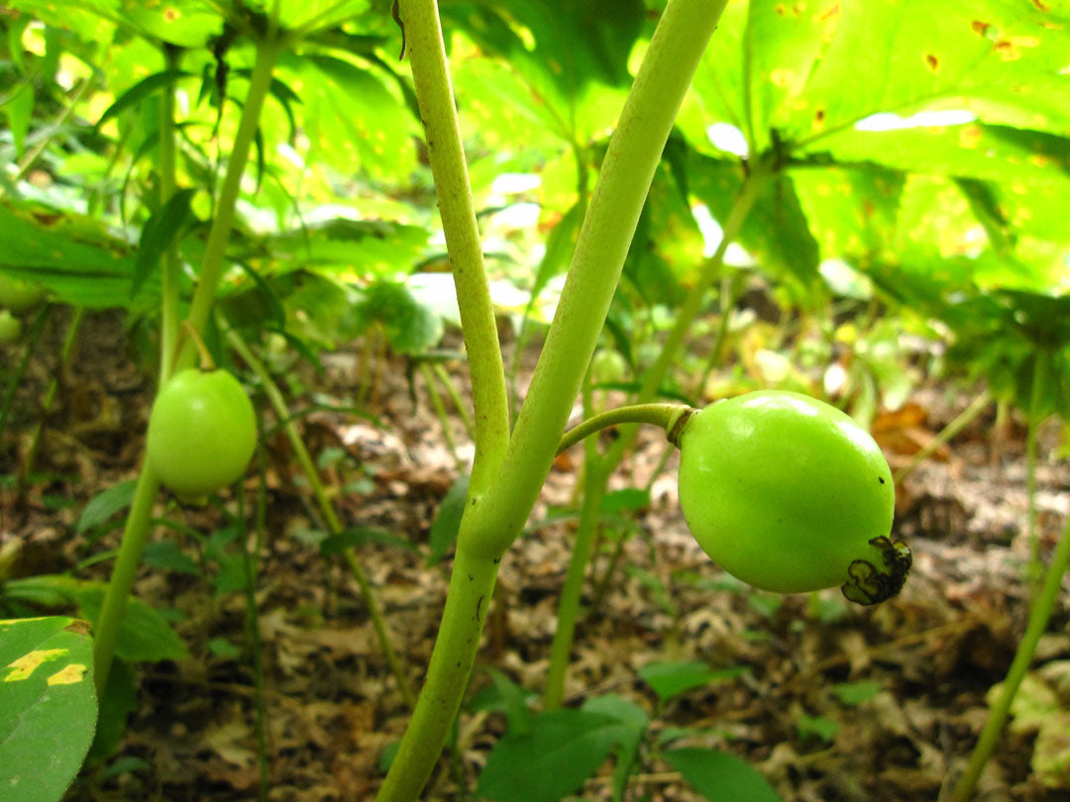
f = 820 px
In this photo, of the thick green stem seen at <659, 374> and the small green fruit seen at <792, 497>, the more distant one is the thick green stem.
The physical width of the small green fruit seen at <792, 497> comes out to 3.6 centimeters.
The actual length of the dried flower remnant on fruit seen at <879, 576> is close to 1.5 centimeters.
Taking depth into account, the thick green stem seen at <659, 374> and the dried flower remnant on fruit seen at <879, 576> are 14.4 centimeters apart.
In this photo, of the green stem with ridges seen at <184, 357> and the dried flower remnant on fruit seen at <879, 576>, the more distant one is the green stem with ridges.
